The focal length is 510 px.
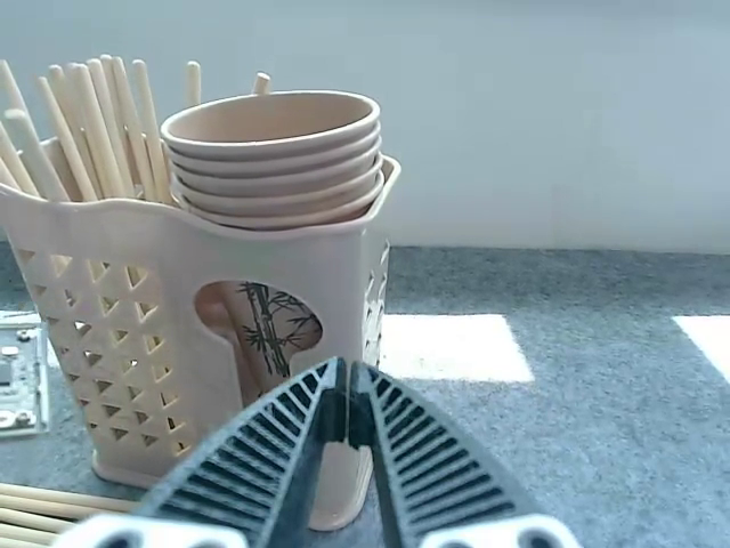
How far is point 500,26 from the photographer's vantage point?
39.8 cm

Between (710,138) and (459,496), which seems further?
(710,138)

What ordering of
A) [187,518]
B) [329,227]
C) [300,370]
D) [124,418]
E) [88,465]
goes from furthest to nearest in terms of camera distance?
[88,465] > [124,418] > [300,370] > [329,227] > [187,518]

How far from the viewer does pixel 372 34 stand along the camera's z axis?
1.302 feet

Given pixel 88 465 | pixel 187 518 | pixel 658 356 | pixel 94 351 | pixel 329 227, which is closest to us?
pixel 187 518

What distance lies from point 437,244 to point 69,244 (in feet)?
1.179

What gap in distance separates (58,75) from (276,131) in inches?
3.70

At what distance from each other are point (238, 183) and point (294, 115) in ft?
0.226

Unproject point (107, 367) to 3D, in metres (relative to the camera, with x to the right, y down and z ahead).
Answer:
(-0.114, 0.039, 0.218)

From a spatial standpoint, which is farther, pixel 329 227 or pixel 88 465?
pixel 88 465

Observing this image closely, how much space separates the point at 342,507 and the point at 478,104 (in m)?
0.330

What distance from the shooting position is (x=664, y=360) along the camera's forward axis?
14.39 inches

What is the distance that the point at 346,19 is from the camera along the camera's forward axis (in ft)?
1.279

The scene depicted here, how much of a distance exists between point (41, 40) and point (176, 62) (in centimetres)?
9.9

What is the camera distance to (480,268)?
467 millimetres

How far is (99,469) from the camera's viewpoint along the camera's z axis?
26.1 cm

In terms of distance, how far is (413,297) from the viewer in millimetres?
421

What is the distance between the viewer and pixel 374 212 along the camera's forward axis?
0.168 meters

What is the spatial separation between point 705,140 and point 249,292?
17.76 inches

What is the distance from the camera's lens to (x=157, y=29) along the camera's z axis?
0.385 meters

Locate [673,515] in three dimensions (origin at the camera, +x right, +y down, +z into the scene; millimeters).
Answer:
(148, 121, 258)

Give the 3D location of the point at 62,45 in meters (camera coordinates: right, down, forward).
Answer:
(-0.239, -0.173, 0.388)
